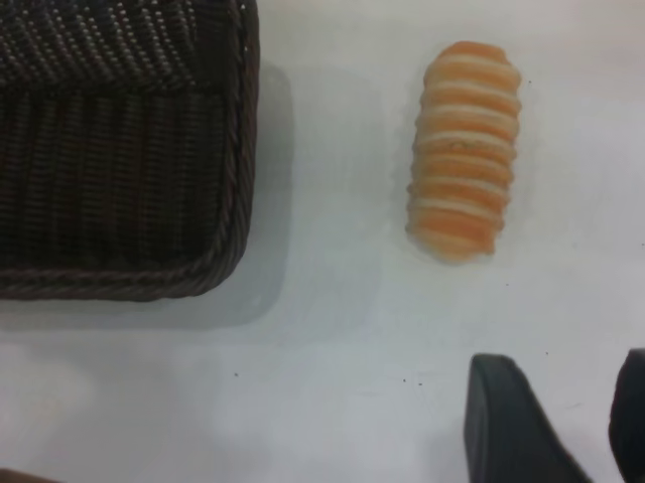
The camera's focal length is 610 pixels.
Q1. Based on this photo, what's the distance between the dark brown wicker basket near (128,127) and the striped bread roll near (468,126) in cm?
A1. 23.4 cm

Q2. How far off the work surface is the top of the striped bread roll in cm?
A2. 4.4 cm

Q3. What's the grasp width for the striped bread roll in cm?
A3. 6.0 cm

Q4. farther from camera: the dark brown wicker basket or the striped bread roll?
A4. the dark brown wicker basket

